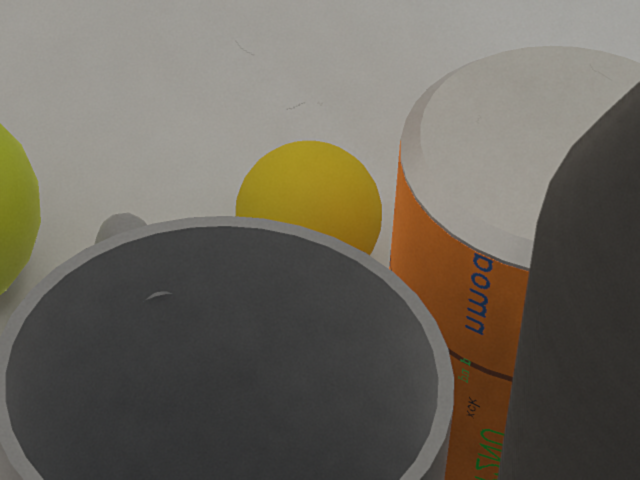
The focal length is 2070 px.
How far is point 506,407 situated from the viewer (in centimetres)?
45.4

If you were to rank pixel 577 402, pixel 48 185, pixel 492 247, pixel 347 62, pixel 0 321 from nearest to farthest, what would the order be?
1. pixel 577 402
2. pixel 492 247
3. pixel 0 321
4. pixel 48 185
5. pixel 347 62

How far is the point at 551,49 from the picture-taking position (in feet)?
1.54

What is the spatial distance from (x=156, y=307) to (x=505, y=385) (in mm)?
78

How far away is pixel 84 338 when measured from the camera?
42.9cm

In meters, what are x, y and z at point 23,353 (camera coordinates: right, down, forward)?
(-0.058, 0.022, 0.407)

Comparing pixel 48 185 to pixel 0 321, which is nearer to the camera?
pixel 0 321

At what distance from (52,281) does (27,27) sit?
0.25 meters

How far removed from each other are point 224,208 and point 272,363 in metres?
0.14

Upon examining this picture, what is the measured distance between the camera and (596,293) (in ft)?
0.76

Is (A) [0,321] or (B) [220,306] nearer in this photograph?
(B) [220,306]

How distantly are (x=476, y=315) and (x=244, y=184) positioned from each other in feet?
0.42

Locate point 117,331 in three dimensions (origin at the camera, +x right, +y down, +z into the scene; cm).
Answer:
(-4.3, 1.9, 43.6)

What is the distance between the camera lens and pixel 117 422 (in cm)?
45.5

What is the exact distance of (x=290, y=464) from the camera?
473mm

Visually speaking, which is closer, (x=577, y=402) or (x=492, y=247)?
(x=577, y=402)

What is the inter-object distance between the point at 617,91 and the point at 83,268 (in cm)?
12.8

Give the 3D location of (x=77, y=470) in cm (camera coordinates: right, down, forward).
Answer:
(-5.3, 5.1, 45.4)

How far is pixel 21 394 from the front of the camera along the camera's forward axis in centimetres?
41.1

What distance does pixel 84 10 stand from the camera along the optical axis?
2.134 feet

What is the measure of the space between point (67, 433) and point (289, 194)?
0.394 feet

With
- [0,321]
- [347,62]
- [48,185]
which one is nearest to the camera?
[0,321]

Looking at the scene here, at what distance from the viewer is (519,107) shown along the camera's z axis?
1.491 feet
